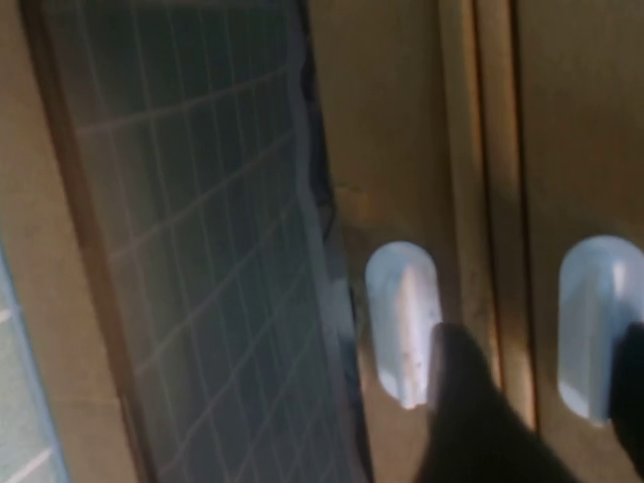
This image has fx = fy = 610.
What's the camera's distance to point x=621, y=432?
(a) 6.3 centimeters
(b) 11.6 centimeters
-> b
i need the depth for point x=482, y=418
(a) 7.9 centimeters
(b) 13.1 centimeters
-> a
Estimate the camera's range to point x=544, y=464.
(a) 3.7 centimeters
(b) 6.8 centimeters
-> b
Need depth of point x=445, y=424 from the camera.
(a) 29.3 centimeters
(b) 57.0 centimeters
(c) 15.1 centimeters
(d) 7.8 centimeters
-> d
